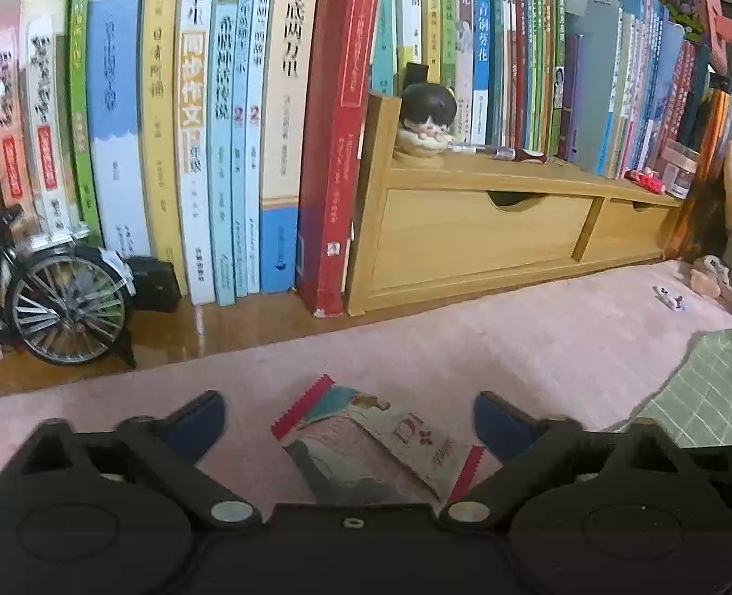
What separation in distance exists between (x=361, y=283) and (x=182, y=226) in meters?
0.11

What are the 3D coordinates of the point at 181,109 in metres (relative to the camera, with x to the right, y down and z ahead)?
(-0.090, -0.093, 0.172)

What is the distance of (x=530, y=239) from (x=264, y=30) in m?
0.24

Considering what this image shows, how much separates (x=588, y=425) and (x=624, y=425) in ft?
0.09

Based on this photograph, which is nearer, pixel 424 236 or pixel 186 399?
pixel 186 399

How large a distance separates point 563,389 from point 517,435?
134mm

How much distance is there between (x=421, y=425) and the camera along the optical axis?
15.4 cm

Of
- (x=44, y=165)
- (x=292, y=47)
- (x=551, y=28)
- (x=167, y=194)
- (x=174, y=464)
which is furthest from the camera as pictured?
(x=551, y=28)

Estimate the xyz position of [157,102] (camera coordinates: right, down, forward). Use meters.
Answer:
(-0.103, -0.098, 0.167)

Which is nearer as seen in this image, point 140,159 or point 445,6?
point 140,159

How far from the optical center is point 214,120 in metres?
0.18

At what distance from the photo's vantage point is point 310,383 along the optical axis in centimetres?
19.3

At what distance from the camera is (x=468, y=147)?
0.26 meters

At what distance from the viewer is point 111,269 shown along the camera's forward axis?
166mm

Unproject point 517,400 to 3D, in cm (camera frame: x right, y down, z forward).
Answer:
(8.0, 5.4, 20.0)

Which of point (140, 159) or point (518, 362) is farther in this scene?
point (518, 362)

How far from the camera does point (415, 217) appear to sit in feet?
0.77

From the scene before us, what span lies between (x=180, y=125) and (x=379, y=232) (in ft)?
0.40

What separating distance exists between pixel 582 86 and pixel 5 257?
443mm

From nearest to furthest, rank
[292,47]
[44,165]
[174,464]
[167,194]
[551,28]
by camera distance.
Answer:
[174,464] < [44,165] < [292,47] < [167,194] < [551,28]

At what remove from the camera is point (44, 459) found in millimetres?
62

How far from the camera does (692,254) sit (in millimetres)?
423

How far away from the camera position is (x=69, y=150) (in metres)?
0.15
